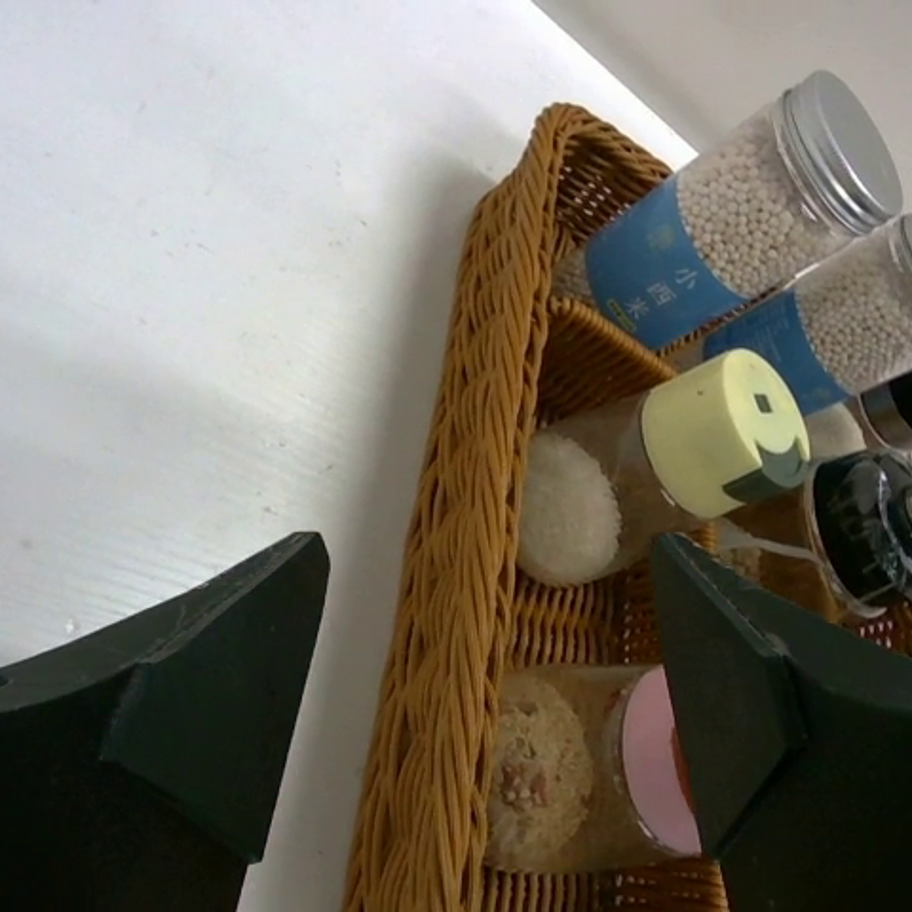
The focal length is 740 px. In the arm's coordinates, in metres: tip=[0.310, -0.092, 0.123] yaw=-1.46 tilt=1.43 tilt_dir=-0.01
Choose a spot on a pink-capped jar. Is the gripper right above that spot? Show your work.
Pink-capped jar: at (588, 787)
Spot straight below the gripper: (262, 657)
Offset right in the picture ≈ 0.064 m
Offset up in the picture ≈ -0.037 m
Picture right, in the arm's axes = (cos(yaw), sin(yaw)) = (cos(-1.46), sin(-1.46)) = (0.111, -0.994)
Picture up, in the arm's axes = (-sin(yaw), cos(yaw)) = (0.994, 0.111)
Move = offset right × picture right + offset up × picture up = 0.064 × (0.111, -0.994) + (-0.037) × (0.994, 0.111) = (-0.030, -0.068) m
New position = tip + move = (0.310, -0.092) + (-0.030, -0.068) = (0.280, -0.160) m
Distance to move = √((-0.030)² + (-0.068)²) = 0.074 m
Lined up (within 0.02 m)? 0.074 ≥ 0.02, so no
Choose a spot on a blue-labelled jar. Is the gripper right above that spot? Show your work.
Blue-labelled jar: at (802, 179)
Spot straight below the gripper: (262, 657)
Offset right in the picture ≈ 0.099 m
Offset up in the picture ≈ 0.145 m
Picture right, in the arm's axes = (cos(yaw), sin(yaw)) = (cos(-1.46), sin(-1.46)) = (0.111, -0.994)
Picture up, in the arm's axes = (-sin(yaw), cos(yaw)) = (0.994, 0.111)
Move = offset right × picture right + offset up × picture up = 0.099 × (0.111, -0.994) + 0.145 × (0.994, 0.111) = (0.155, -0.082) m
New position = tip + move = (0.310, -0.092) + (0.155, -0.082) = (0.465, -0.174) m
Distance to move = √(0.155² + (-0.082)²) = 0.175 m
Lined up (within 0.02 m)? 0.175 ≥ 0.02, so no
